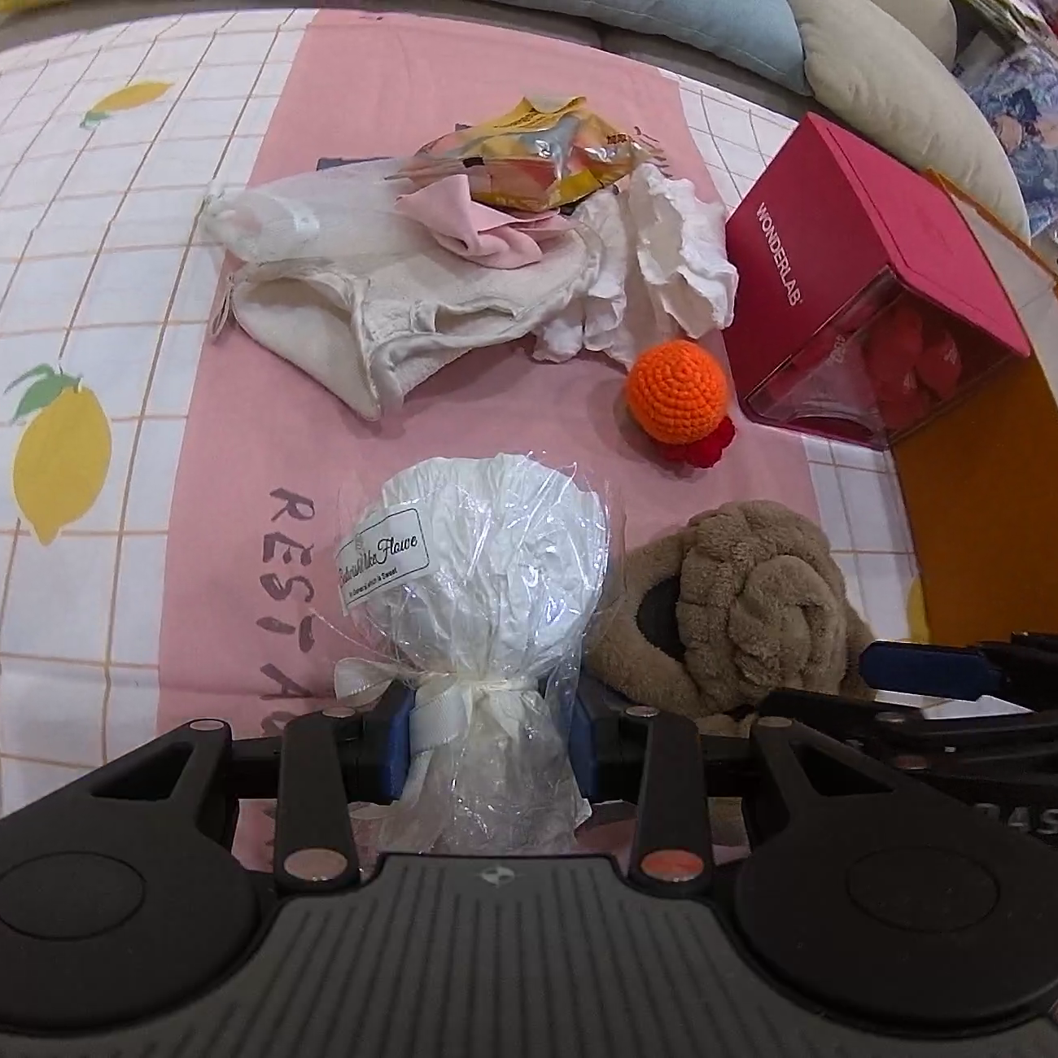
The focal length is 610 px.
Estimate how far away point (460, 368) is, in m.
0.247
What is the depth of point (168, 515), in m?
0.199
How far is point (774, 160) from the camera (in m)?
0.235
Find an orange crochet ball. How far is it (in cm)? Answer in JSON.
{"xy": [677, 387], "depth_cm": 22.1}
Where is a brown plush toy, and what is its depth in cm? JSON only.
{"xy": [736, 608], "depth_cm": 19.3}
